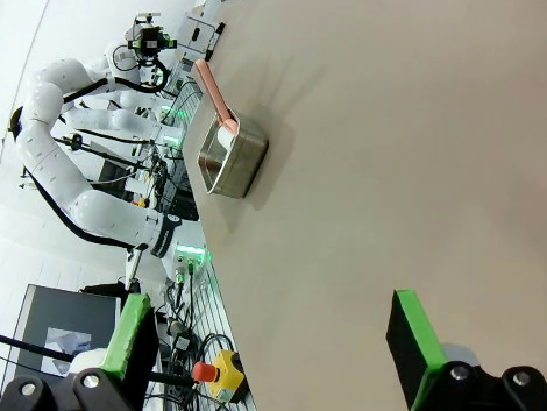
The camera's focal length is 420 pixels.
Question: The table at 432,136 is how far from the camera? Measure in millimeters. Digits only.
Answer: 333

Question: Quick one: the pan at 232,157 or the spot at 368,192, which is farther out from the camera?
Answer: pan at 232,157

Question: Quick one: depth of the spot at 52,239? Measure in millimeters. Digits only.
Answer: 3504

